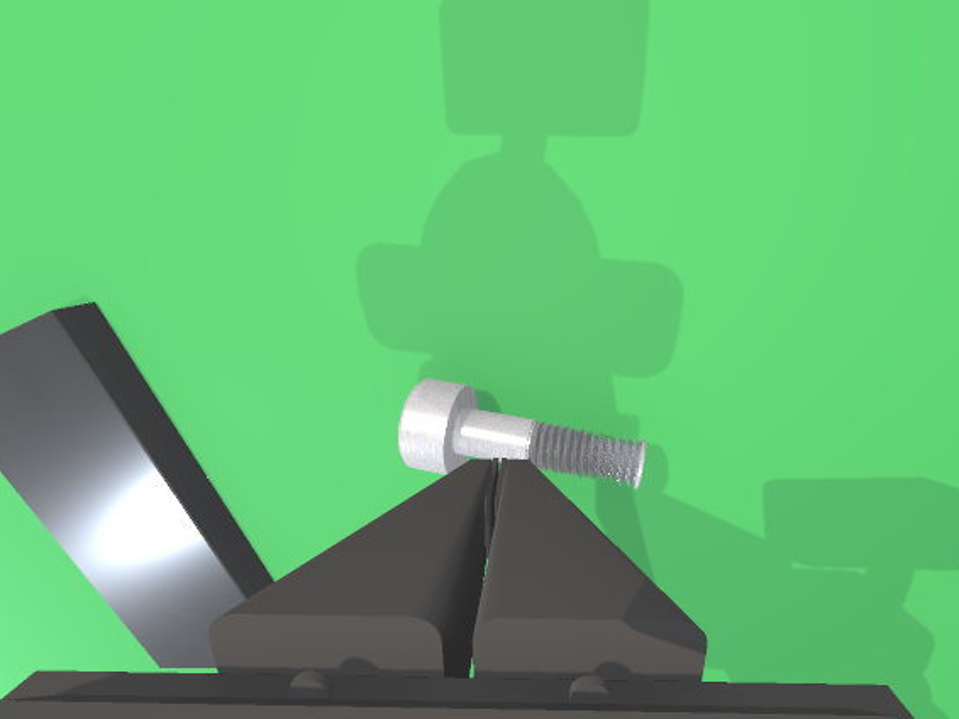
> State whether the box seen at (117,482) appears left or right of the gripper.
Left for the box seen at (117,482).
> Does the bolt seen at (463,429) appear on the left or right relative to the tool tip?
From what I can see, left.
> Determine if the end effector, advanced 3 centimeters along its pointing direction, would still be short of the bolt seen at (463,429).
Yep.
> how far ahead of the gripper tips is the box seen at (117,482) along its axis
Close to 11.0 centimeters.
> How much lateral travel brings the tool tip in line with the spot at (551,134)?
1.5 centimeters to the right.
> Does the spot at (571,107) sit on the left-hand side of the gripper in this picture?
Nope.
